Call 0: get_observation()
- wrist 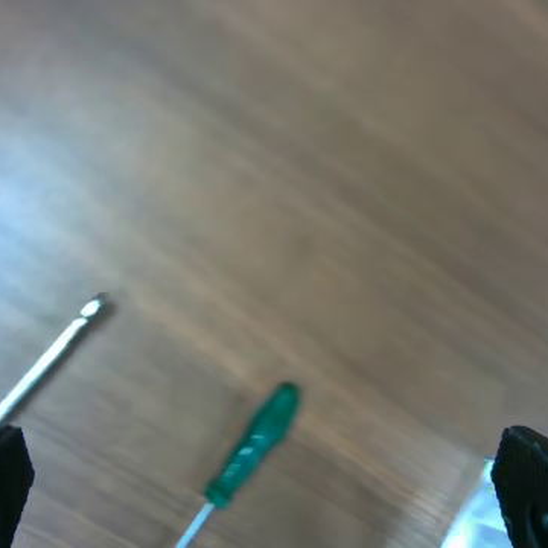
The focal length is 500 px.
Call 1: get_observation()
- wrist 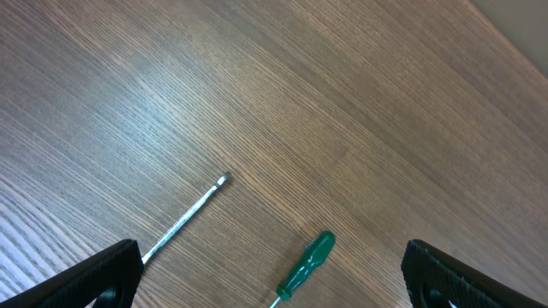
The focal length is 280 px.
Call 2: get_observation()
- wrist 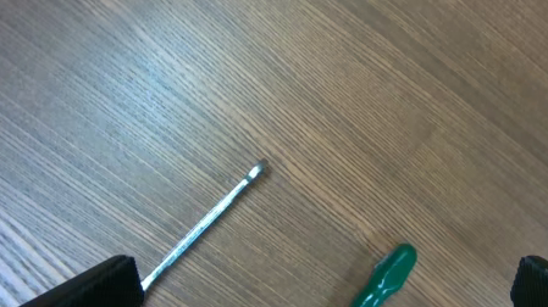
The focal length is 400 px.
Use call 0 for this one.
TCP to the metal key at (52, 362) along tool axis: 13.3 centimeters
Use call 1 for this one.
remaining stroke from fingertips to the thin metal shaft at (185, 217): 12.6 centimeters
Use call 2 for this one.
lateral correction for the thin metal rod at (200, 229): left
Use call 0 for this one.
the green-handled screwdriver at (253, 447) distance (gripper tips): 17.4 centimeters
